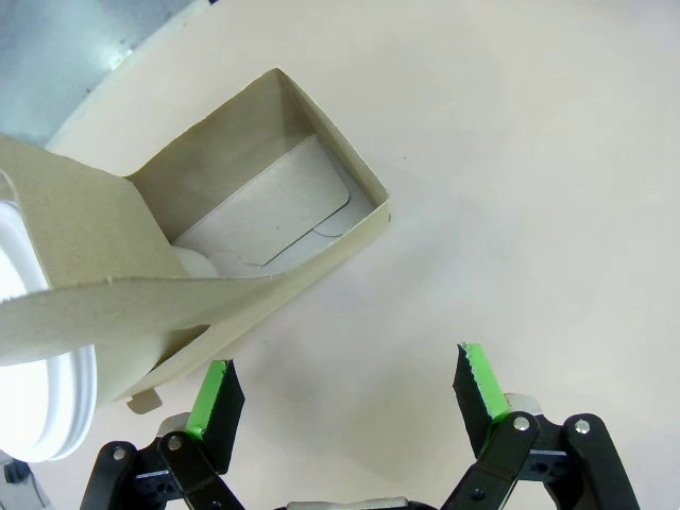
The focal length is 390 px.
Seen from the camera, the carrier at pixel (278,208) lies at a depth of 253 millimetres.
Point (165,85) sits 277 millimetres from the camera.
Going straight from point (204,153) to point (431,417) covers 209 millimetres.
